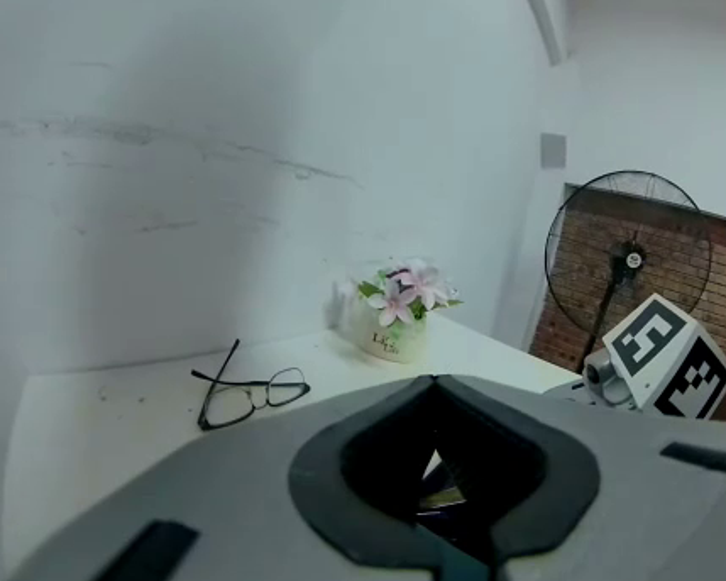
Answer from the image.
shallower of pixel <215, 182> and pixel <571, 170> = Pixel <215, 182>
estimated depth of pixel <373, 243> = 534 millimetres
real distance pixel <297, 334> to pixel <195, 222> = 259 millimetres
